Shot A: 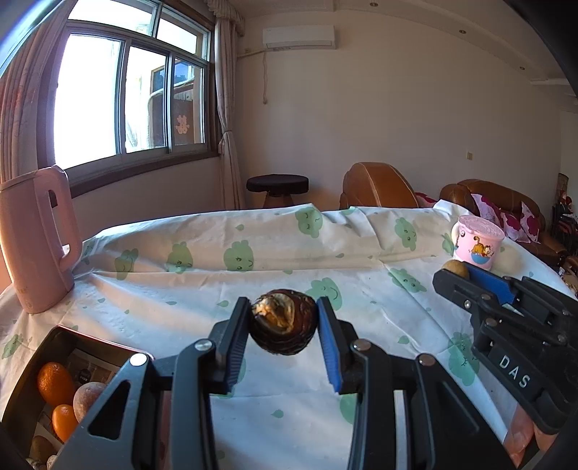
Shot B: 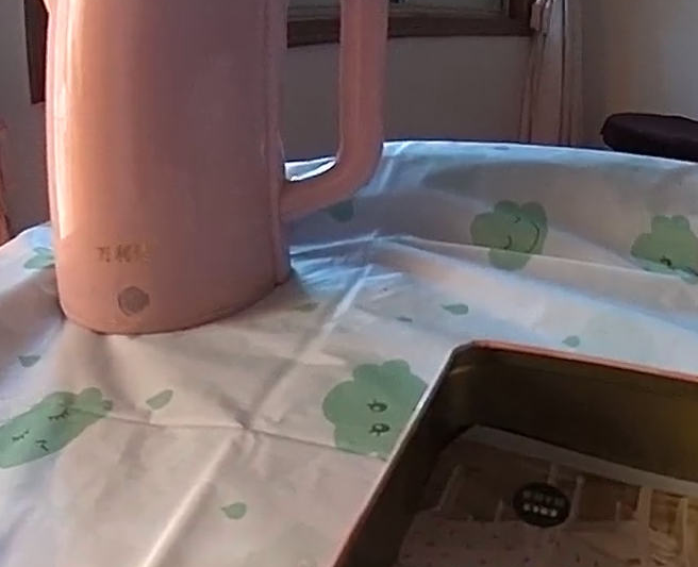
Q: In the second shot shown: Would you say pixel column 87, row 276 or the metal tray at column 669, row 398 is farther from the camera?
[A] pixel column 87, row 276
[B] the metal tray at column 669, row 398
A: [A] pixel column 87, row 276
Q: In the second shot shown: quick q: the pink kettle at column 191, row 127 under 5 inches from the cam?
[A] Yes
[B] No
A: [B] No
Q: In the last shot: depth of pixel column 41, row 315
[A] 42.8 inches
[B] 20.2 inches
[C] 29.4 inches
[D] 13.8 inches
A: [D] 13.8 inches
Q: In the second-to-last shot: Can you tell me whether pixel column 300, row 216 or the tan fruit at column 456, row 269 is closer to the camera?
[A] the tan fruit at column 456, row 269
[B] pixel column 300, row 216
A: [A] the tan fruit at column 456, row 269
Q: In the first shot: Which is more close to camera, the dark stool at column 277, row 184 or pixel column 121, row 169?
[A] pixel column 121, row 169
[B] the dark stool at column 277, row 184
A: [A] pixel column 121, row 169
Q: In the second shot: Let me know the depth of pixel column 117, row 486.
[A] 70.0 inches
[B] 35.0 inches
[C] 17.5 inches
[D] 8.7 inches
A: [D] 8.7 inches
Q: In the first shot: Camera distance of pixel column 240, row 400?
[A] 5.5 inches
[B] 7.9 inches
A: [A] 5.5 inches
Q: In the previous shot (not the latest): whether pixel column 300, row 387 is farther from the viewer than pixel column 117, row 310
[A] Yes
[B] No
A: [B] No
